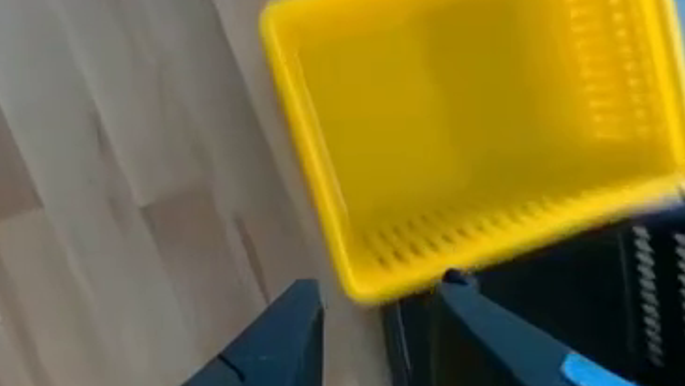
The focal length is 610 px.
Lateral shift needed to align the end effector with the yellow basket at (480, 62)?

Around 7.0 cm to the right.

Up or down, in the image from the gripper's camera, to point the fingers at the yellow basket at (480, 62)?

Move up in the image.

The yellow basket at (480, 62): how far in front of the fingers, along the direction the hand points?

22.1 cm along the approach axis.

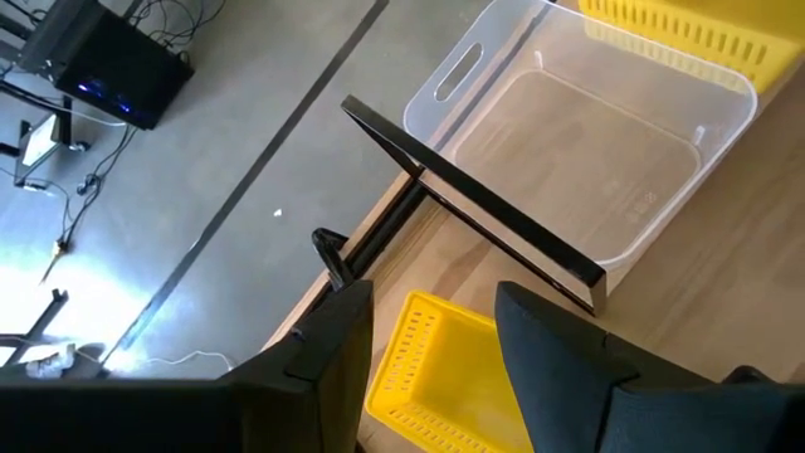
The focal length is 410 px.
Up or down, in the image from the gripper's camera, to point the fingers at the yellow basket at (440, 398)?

Move down in the image.

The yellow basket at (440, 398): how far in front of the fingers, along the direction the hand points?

21.2 cm along the approach axis.

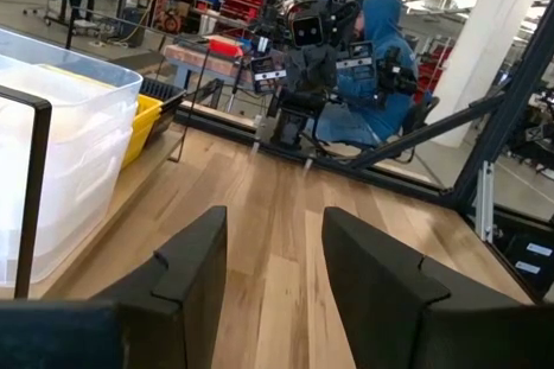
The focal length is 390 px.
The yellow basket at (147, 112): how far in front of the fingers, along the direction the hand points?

30.3 cm along the approach axis.

